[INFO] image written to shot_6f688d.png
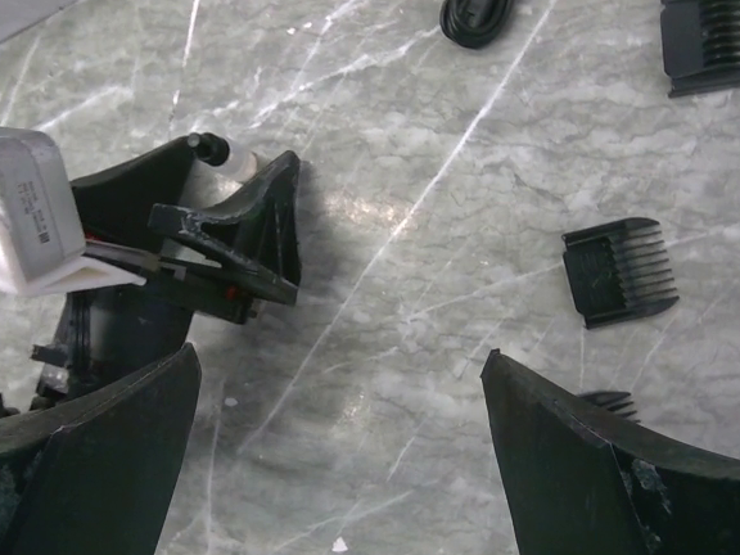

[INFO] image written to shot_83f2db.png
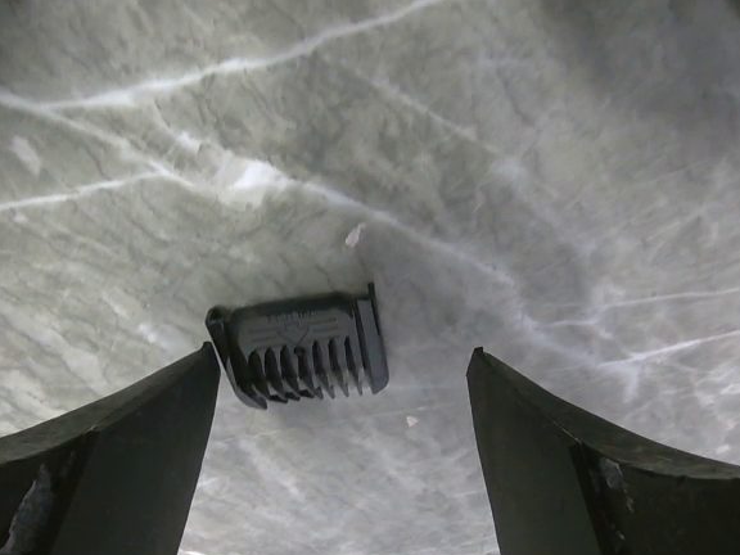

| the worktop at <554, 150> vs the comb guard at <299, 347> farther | the comb guard |
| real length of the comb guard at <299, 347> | 49 millimetres |
